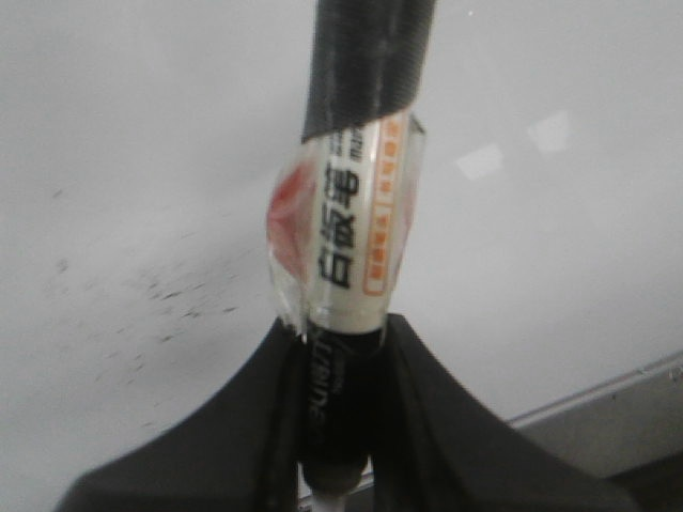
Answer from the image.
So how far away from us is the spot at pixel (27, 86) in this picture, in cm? 19.0 centimetres
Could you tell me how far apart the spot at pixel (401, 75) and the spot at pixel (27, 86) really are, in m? 0.166 metres
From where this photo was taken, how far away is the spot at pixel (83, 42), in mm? 185 millimetres
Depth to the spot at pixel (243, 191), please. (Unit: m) 0.237 metres
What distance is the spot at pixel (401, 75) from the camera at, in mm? 84 millimetres
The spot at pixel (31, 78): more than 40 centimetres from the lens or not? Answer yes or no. No
